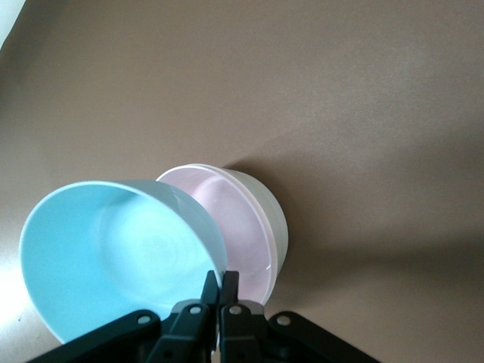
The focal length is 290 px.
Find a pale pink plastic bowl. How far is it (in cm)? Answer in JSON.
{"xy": [238, 228], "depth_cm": 24.1}
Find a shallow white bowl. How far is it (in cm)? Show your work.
Location: (274, 215)
Endpoints: (198, 163), (278, 275)
Size in pixels = sqrt((278 - 198)**2 + (275 - 163)**2) = 138 px
Real size ~ 10.0 cm
Depth = focal length * real size / size in pixels = 290 * 10.0 / 138 = 21.0 cm
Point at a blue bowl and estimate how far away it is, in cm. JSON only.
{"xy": [113, 254], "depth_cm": 19.9}
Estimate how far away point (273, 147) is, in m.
0.223
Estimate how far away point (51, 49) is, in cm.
36.4
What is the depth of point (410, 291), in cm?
18.7
